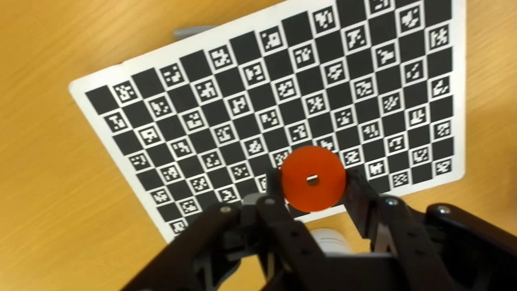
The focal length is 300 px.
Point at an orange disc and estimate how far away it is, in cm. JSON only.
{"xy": [313, 170], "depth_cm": 15.4}
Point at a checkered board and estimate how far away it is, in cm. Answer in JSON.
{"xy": [333, 75], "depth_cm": 23.4}
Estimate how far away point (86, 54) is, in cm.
24.1
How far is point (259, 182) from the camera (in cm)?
27.8
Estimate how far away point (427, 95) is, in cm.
24.5
